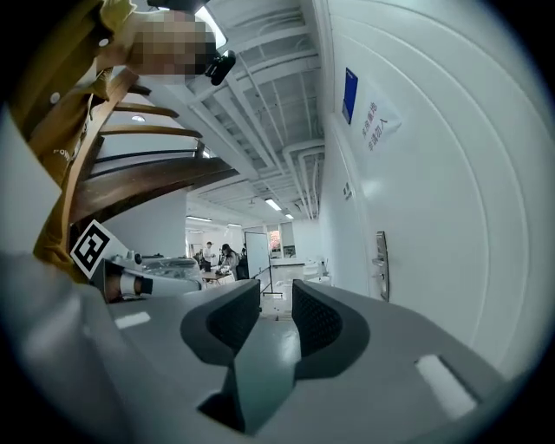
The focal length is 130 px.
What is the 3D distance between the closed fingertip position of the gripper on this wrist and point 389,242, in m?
0.593

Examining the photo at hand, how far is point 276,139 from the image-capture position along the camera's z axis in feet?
5.500

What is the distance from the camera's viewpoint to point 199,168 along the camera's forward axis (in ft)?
3.974

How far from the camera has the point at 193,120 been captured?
3.152 feet

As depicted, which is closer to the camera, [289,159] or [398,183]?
[398,183]

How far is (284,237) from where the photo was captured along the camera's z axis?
4869 mm

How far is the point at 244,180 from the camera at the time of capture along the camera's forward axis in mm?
2340

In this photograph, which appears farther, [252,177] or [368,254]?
[252,177]

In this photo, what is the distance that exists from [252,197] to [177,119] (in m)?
2.548

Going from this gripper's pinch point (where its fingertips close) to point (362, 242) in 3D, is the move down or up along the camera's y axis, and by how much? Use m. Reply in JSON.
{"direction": "down", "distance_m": 0.087}

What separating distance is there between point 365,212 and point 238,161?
1.713 meters

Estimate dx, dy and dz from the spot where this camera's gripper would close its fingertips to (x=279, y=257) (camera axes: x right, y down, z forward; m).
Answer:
(0.082, 1.400, 4.770)

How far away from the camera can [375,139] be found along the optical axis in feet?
1.323

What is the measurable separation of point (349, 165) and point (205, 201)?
360.2 centimetres

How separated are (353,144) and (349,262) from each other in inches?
41.30

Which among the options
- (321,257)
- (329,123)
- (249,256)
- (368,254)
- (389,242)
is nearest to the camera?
(389,242)

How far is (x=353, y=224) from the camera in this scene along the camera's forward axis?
3.037ft

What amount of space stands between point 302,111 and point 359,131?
1.128 meters

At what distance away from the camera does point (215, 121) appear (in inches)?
46.48

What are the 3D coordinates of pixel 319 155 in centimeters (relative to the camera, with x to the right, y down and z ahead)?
(57.3, -88.1, 165.0)

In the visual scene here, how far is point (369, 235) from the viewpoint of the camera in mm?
654

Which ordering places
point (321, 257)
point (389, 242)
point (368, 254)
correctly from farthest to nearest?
1. point (321, 257)
2. point (368, 254)
3. point (389, 242)

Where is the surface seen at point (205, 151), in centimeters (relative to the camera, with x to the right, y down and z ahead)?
(-175.6, -166.0, 273.2)

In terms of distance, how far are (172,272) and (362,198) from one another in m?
1.398

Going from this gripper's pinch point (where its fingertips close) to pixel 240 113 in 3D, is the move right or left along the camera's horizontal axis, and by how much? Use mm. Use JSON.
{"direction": "left", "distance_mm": 371}

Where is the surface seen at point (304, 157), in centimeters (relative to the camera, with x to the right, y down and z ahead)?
(37.7, -86.9, 170.4)

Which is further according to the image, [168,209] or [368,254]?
[168,209]
